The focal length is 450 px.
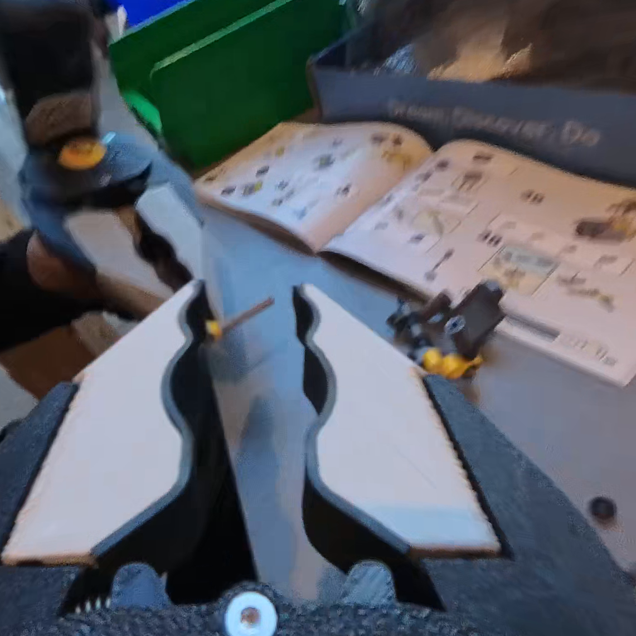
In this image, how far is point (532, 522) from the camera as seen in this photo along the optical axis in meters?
0.071

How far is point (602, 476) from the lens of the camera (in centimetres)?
18.7

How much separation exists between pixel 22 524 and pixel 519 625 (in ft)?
0.222

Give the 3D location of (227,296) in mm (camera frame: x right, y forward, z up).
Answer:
(-67, 308, 16)

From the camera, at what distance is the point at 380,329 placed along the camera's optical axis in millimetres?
259

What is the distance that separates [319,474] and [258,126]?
449 millimetres

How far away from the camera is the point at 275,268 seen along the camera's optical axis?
12.48 inches

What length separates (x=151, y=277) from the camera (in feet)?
0.702

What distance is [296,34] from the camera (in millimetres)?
423

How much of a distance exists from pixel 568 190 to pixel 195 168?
32.6 cm

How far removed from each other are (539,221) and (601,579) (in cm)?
25.1

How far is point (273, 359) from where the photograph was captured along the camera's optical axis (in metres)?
0.259

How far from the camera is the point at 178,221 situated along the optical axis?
24.0 cm

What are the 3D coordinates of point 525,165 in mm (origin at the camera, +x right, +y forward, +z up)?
(127, 312, 97)

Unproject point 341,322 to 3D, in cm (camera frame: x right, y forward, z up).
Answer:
(0.5, 11.6, -0.1)

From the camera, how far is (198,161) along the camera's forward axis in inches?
17.47

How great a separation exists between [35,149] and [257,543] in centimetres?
24.9
